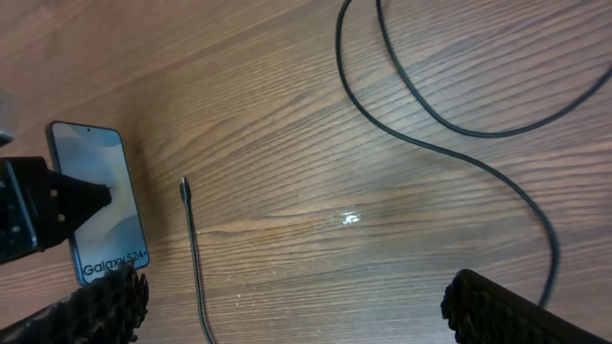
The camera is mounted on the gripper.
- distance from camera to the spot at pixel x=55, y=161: 0.284 m
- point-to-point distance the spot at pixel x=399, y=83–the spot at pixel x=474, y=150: 0.096 m
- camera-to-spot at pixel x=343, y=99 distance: 0.325 m
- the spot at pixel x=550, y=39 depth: 0.272 m
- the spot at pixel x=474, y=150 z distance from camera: 0.289 m
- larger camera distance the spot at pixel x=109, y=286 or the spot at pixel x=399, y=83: The spot at pixel x=399, y=83
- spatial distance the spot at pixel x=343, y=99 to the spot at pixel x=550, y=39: 0.189 m
